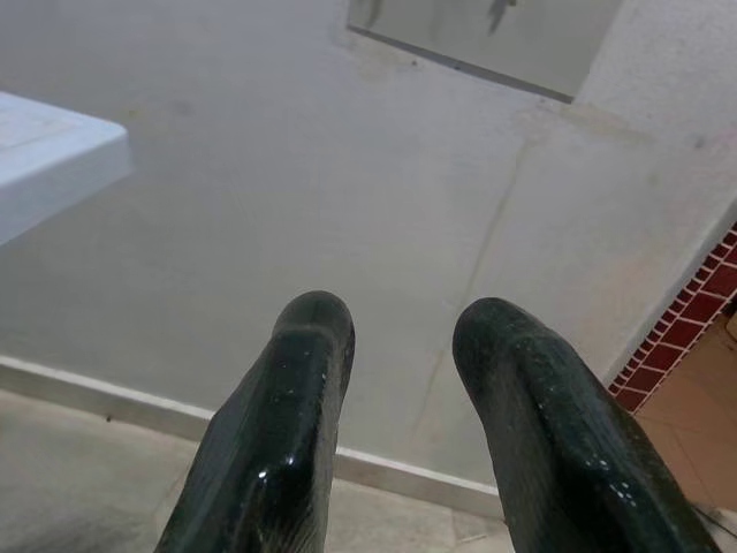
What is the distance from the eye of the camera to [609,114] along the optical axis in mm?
592

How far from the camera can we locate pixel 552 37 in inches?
21.65

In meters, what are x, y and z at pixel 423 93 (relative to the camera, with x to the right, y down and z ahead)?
(0.062, -0.230, 0.599)

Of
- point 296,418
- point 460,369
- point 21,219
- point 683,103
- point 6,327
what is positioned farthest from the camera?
point 6,327

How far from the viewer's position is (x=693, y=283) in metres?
0.682

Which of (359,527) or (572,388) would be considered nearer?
(572,388)

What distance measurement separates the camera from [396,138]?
0.633 m

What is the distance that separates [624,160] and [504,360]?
0.646 metres

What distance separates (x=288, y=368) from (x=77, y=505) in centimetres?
101.3

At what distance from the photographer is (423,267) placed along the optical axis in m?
0.735

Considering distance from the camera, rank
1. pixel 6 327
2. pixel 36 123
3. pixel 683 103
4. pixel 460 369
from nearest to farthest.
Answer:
pixel 460 369 → pixel 36 123 → pixel 683 103 → pixel 6 327

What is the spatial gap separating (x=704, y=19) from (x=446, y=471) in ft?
2.810

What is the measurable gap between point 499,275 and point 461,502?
55.2 centimetres

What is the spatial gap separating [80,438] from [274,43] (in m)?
0.828

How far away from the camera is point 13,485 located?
833mm

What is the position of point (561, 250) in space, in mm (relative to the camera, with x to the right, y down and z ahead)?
(279, -35, 699)

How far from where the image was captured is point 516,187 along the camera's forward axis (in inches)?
25.71

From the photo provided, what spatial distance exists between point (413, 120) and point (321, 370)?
23.35 inches

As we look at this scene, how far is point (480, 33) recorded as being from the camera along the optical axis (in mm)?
555

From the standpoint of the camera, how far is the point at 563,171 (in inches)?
25.00

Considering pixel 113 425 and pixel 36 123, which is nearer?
pixel 36 123

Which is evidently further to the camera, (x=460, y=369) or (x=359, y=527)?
(x=359, y=527)

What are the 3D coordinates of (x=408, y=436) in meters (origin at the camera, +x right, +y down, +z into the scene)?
(0.067, 0.320, 0.925)
